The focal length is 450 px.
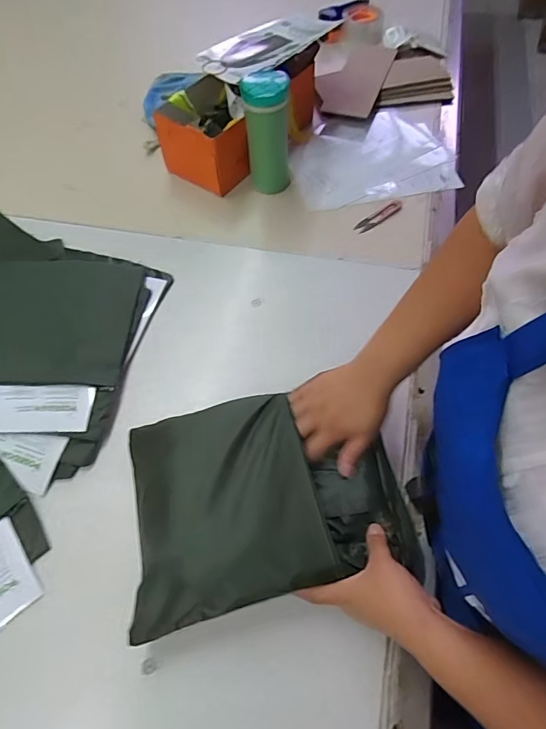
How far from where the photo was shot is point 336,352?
27.15 inches

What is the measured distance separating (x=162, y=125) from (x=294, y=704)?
874 millimetres

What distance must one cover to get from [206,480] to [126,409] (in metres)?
0.18

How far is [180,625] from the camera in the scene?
445 millimetres

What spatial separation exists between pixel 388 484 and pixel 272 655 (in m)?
0.22

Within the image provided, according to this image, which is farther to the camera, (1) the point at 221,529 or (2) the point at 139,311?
(2) the point at 139,311

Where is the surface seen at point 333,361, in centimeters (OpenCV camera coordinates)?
(9.2, -0.4, 68.7)

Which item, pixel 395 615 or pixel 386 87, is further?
pixel 386 87

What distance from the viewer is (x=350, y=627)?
47.8 cm

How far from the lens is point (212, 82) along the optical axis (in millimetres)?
883

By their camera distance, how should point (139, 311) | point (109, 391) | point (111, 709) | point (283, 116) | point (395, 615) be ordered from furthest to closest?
point (283, 116), point (139, 311), point (109, 391), point (111, 709), point (395, 615)

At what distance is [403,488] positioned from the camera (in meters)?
0.55

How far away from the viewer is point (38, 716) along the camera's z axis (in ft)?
1.49

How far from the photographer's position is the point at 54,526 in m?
0.55

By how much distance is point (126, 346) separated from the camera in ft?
2.17

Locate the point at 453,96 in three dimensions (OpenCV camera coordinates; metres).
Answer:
(0.429, -0.637, 1.071)

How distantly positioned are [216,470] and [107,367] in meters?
0.24

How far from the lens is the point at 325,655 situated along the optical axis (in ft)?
1.54

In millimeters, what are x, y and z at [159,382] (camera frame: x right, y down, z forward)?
(-161, 26, 639)

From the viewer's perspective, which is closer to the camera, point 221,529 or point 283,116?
point 221,529

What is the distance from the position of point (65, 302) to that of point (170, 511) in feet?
1.27

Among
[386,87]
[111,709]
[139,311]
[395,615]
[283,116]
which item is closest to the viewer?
[395,615]

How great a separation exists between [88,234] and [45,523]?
0.50m
